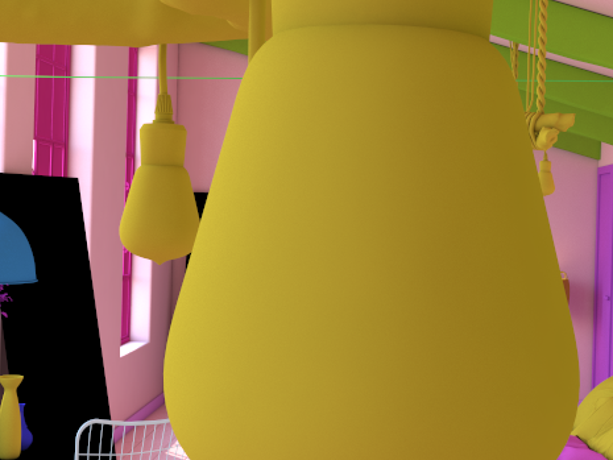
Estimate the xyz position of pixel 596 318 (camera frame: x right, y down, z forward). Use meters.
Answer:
(3.05, 0.93, 12.14)

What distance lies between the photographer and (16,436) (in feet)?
18.3

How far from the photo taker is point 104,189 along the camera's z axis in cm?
957

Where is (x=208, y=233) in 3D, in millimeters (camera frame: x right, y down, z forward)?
(-22, 1, 270)

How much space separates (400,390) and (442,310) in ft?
0.06

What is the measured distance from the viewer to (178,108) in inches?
493

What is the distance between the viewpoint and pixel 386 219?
0.25 meters

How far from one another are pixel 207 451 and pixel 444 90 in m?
0.10

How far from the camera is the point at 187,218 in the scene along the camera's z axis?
1457 millimetres

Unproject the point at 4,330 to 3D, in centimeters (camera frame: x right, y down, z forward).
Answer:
(-174, 58, 687)

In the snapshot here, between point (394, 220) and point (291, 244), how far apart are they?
0.02 m

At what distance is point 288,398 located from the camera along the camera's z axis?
0.24 meters

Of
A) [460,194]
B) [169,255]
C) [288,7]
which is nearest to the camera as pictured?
[460,194]

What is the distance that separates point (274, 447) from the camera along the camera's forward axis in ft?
0.81

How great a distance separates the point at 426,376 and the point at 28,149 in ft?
24.9

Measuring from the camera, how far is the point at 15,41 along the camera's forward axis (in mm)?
1379

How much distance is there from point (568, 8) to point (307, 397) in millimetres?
6662

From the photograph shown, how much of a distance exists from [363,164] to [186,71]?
12.4 meters

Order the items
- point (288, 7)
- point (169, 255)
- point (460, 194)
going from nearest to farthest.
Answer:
point (460, 194) < point (288, 7) < point (169, 255)

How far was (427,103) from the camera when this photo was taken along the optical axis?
254 mm

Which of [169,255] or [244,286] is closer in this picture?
[244,286]

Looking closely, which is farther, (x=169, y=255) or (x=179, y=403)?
(x=169, y=255)
